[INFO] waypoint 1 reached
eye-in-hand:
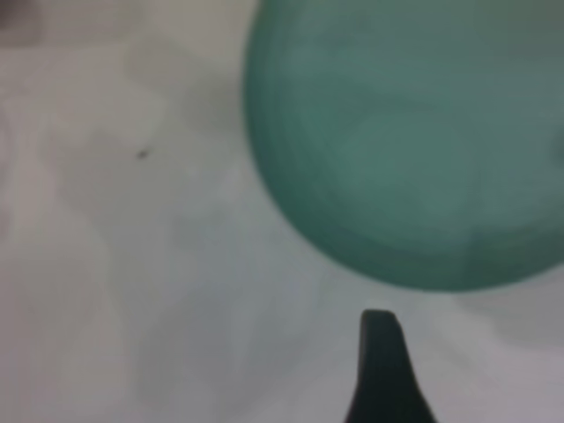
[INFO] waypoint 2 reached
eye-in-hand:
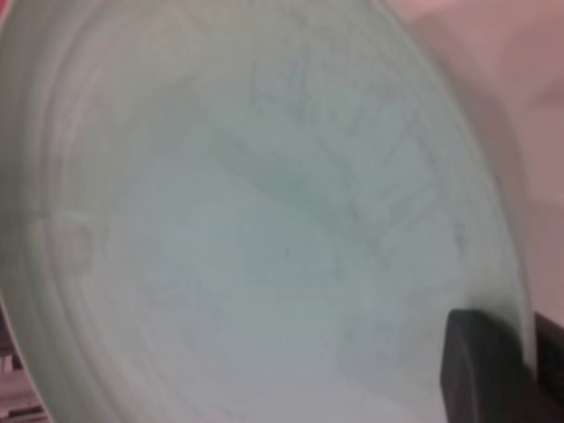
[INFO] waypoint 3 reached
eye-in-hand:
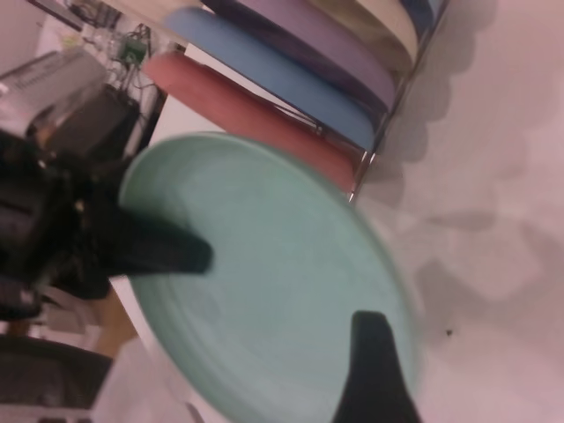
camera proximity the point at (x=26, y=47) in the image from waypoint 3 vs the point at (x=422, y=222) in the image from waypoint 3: The point at (x=422, y=222) in the image from waypoint 3
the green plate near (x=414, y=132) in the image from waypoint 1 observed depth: 26.9 centimetres
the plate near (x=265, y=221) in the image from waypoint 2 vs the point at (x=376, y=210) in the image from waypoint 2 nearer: The point at (x=376, y=210) in the image from waypoint 2
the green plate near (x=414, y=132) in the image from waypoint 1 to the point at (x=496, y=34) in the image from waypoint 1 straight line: 5.7 centimetres
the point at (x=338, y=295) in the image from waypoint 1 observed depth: 29.5 centimetres
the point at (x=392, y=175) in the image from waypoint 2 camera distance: 13.9 centimetres
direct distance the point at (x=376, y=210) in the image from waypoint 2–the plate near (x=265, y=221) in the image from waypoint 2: 3.8 centimetres
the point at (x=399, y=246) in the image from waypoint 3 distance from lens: 42.4 centimetres
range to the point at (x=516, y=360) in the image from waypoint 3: 33.4 centimetres
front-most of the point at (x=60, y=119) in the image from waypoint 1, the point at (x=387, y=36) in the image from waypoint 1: The point at (x=387, y=36) in the image from waypoint 1
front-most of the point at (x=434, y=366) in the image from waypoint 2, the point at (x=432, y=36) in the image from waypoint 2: The point at (x=434, y=366) in the image from waypoint 2
